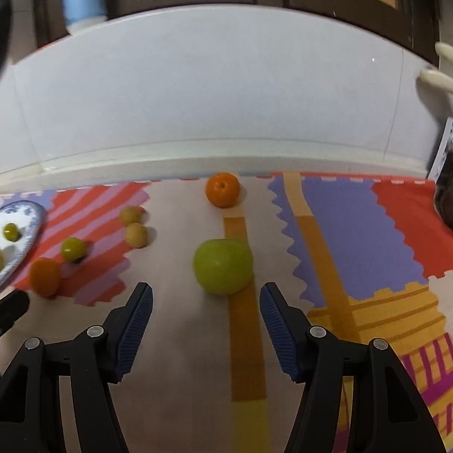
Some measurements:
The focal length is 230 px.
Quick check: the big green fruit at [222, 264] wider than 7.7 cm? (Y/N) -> N
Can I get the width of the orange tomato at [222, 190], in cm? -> 4.0 cm
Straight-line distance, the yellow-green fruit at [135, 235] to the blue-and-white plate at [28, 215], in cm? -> 22.4 cm
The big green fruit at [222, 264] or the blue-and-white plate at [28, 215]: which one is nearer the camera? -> the big green fruit
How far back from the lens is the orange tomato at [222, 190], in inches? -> 10.3 in
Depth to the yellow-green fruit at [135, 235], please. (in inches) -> 9.0 in
